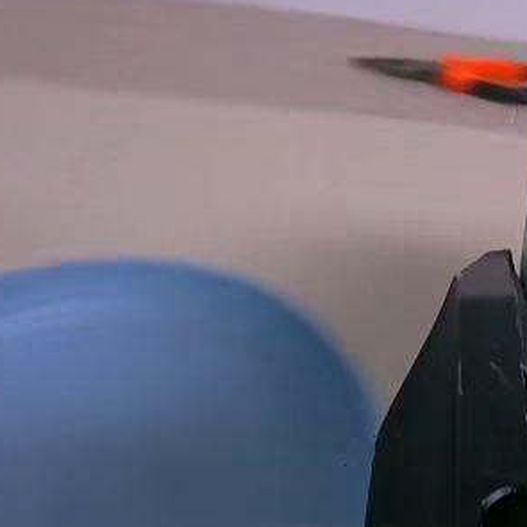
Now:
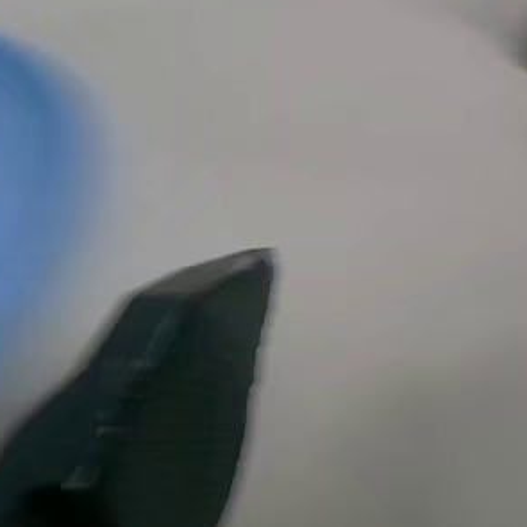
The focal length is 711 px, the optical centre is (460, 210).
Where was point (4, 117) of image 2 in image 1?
[281, 377]
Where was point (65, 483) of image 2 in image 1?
on the gripper
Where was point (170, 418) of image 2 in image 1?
on the gripper
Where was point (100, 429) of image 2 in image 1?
on the gripper
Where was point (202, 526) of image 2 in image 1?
on the gripper
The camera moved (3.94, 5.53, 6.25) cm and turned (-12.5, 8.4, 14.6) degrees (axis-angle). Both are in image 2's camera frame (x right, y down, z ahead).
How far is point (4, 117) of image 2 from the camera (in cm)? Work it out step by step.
In image 1: (281, 377)
Lens distortion: too large to triangulate
Depth ≈ 21.4 cm
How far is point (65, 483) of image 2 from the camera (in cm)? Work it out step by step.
In image 1: it moves with the camera, so can't triangulate
Depth ≈ 5.5 cm
